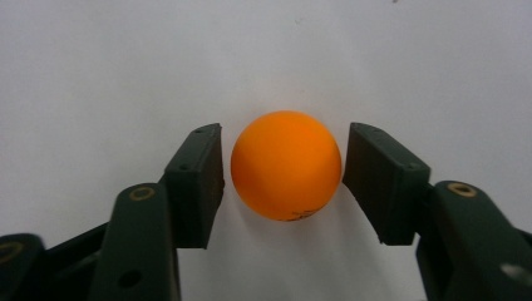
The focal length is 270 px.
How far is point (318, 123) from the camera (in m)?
0.10
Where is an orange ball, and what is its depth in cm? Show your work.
Pixel: (285, 157)
Edges: (286, 110), (286, 220)
Apparent size = 220 - 110 = 110 px
True size ≈ 3.8 cm
Depth = focal length * true size / apparent size = 270 * 3.8 / 110 = 9.3 cm
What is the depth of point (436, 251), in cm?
6.5
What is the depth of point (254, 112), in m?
0.13
